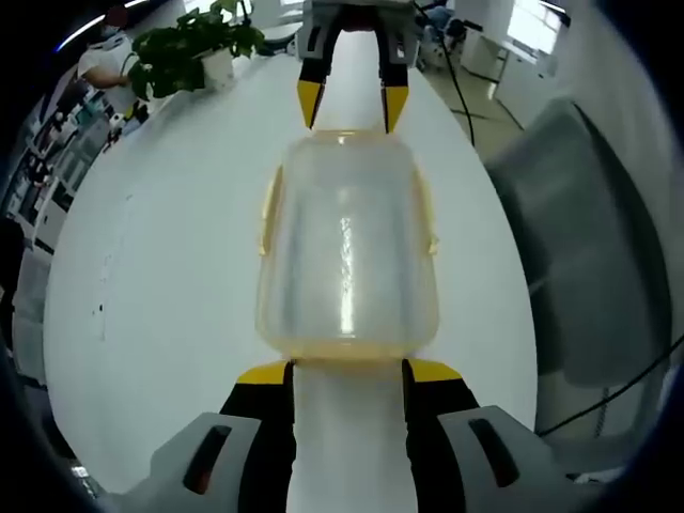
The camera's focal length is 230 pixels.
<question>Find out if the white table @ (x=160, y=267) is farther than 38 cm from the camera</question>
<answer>Nope</answer>
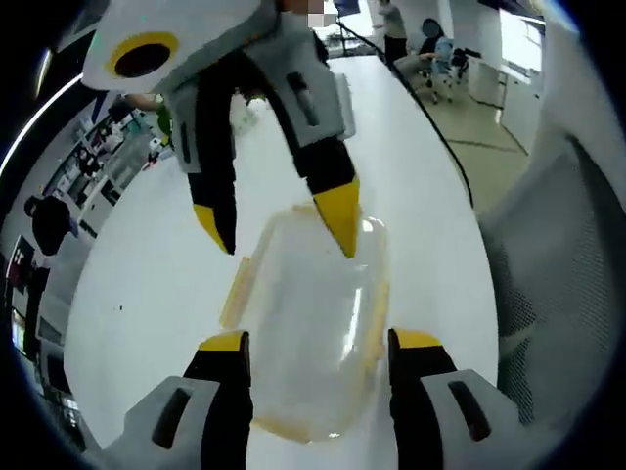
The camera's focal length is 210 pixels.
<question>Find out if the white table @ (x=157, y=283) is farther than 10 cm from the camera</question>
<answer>Yep</answer>
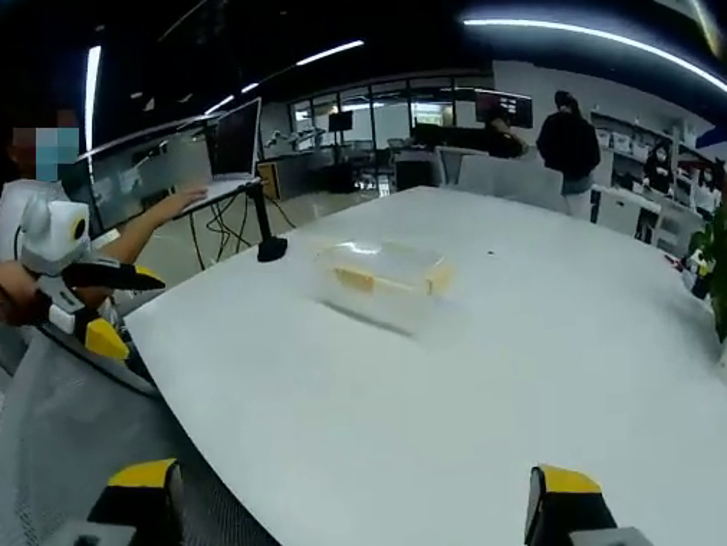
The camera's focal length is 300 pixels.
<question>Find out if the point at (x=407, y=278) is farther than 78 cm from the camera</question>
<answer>Nope</answer>
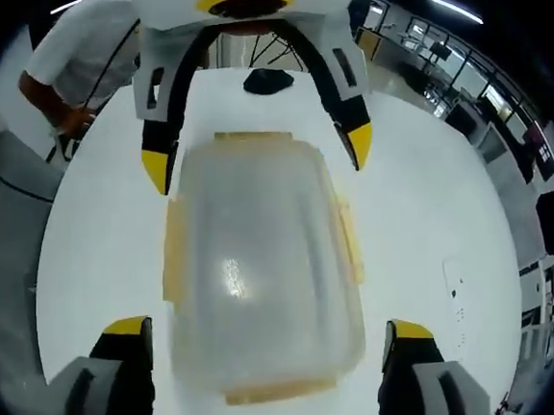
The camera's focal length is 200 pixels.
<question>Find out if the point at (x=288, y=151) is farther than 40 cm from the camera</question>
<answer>Nope</answer>
